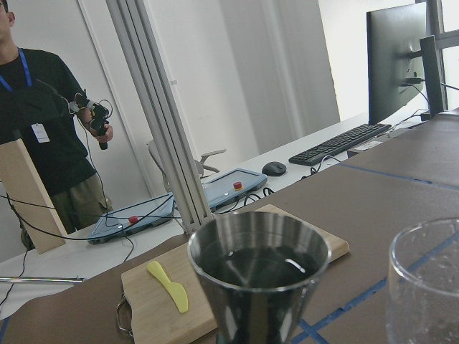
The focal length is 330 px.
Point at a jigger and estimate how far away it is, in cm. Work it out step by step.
Location: (257, 301)
Edges: (196, 277), (319, 277)
Size in pixels = 319 - 196 = 123 px
Actual size ≈ 6.0 cm
Distance from the camera = focal length · actual size / size in pixels = 330 · 6.0 / 123 = 16.1 cm
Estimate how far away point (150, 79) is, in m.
0.628
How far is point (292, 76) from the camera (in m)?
2.544
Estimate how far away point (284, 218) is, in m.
0.200
